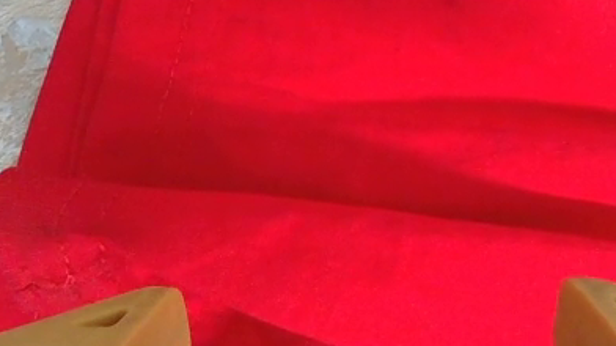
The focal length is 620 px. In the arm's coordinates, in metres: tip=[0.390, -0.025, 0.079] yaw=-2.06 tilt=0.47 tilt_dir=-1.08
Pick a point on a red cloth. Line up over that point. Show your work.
Red cloth: pixel (344, 112)
Spot straight below the gripper: (319, 237)
Offset right in the picture ≈ 0.008 m
Offset up in the picture ≈ 0.025 m
Picture right, in the arm's axes = (cos(yaw), sin(yaw)) = (cos(-2.06), sin(-2.06)) = (-0.470, -0.883)
Picture up, in the arm's axes = (-sin(yaw), cos(yaw)) = (0.883, -0.470)
Move = offset right × picture right + offset up × picture up = 0.008 × (-0.470, -0.883) + 0.025 × (0.883, -0.470) = (0.018, -0.019) m
Goal = tip + move = (0.390, -0.025) + (0.018, -0.019) = (0.408, -0.044) m
Distance to move = √(0.018² + (-0.019)²) = 0.026 m
Already lined up (within 0.02 m)? 0.026 ≥ 0.02, so no
